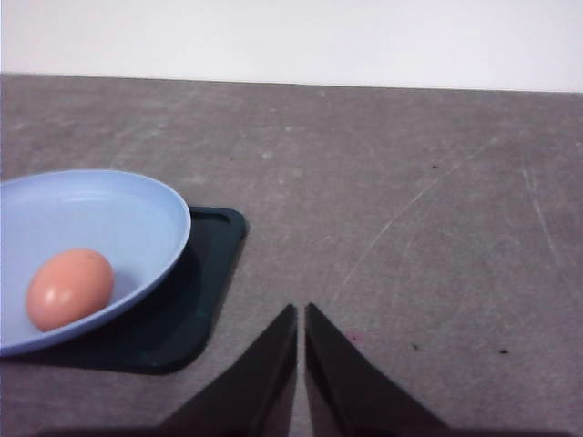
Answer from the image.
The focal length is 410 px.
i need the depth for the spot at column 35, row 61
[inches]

Approximately 28.1 in.

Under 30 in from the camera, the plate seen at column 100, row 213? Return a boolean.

True

